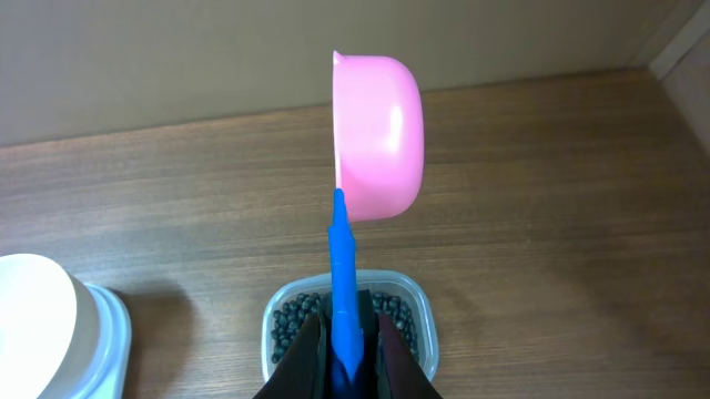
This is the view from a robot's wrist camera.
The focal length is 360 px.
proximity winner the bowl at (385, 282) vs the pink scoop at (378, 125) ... the pink scoop
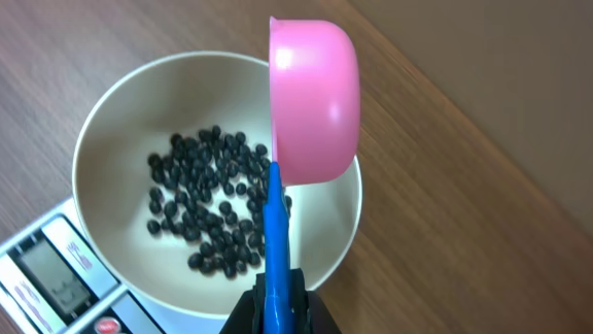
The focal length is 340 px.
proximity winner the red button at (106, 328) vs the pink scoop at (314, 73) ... the pink scoop
